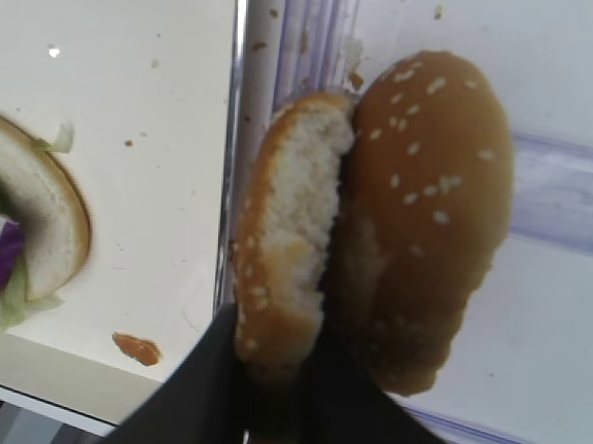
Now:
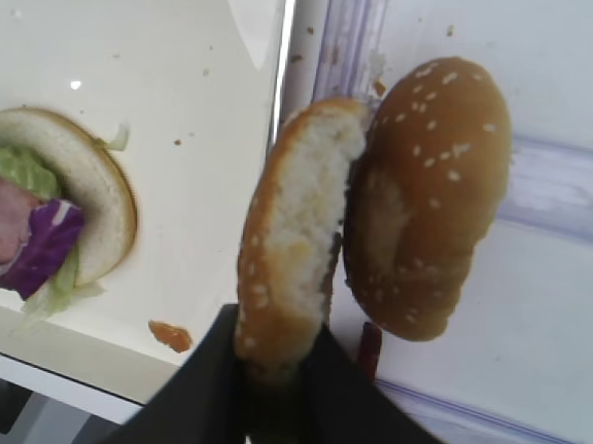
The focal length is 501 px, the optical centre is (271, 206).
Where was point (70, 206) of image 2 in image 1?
[6, 221]
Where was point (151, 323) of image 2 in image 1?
[116, 335]
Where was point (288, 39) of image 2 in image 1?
[248, 24]
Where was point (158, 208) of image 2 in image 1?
[112, 215]
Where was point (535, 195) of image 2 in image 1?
[536, 202]
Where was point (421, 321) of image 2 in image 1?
[405, 378]
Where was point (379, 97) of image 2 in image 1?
[356, 91]
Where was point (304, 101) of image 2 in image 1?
[268, 95]
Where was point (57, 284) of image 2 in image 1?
[5, 300]
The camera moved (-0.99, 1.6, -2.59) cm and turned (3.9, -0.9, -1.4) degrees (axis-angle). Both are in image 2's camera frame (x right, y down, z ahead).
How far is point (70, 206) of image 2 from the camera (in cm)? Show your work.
Same point in image 1: (6, 221)
Lens distortion: small
Corrected for the turn = (6, 221) rotated by (-3.9, 0.9, 1.4) degrees = (14, 249)
Disparity in x = 14 − 70 = -56 px
Pixels from centre = 14 − 271 = -257 px
Depth = (focal length × move right − pixels from centre × move ahead) ÷ disparity = (501 × (-0.99) − (-257) × (-2.59)) ÷ (-56) = (-495.99 − 665.63) ÷ (-56) = -1161.62 ÷ (-56) = 20.7 cm
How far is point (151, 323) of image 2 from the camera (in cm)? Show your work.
Same point in image 1: (116, 335)
Lens distortion: small
Corrected for the turn = (116, 335) rotated by (-3.9, 0.9, 1.4) degrees = (118, 368)
Disparity in y = 368 − 323 = 45 px
Pixels from centre = 368 − 206 = 162 px
Depth = (focal length × move down − pixels from centre × move ahead) ÷ disparity = (501 × 1.6 − 162 × (-2.59)) ÷ 45 = (801.6 − (-419.58)) ÷ 45 = 1221.18 ÷ 45 = 27.1 cm
